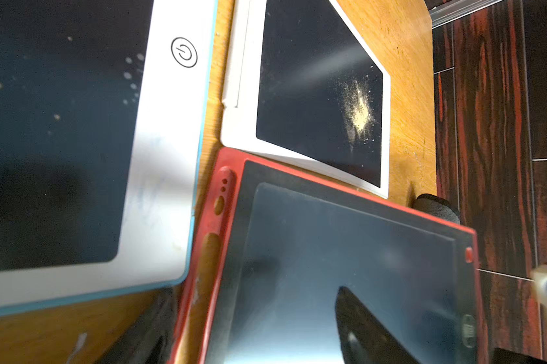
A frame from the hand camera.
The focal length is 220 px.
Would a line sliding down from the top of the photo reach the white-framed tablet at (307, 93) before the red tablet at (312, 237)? yes
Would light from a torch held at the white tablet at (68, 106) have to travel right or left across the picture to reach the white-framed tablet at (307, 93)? right
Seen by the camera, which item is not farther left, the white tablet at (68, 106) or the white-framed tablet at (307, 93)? the white-framed tablet
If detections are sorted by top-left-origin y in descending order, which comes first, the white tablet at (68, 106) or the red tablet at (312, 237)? the red tablet
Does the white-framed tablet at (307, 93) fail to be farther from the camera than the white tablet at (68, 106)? no
